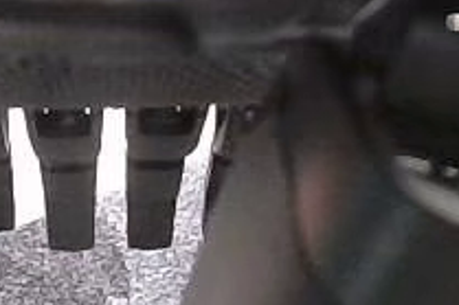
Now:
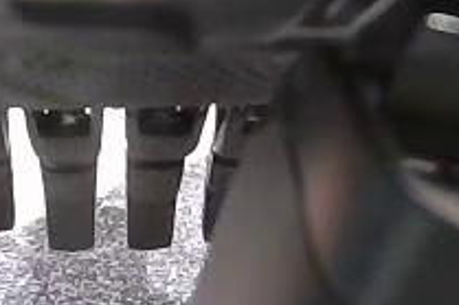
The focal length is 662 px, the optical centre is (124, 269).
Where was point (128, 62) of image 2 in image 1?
on the gripper
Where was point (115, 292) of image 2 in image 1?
out of view
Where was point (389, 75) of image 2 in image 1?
on the gripper
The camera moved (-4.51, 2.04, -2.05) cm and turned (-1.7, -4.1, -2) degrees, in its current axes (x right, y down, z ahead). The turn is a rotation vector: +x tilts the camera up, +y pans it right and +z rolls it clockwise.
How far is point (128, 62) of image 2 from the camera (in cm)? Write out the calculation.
In image 1: it moves with the camera, so can't triangulate
Depth ≈ 6.5 cm
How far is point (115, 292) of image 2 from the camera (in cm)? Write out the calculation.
In image 1: out of view, so can't triangulate
Depth ≈ 49.5 cm
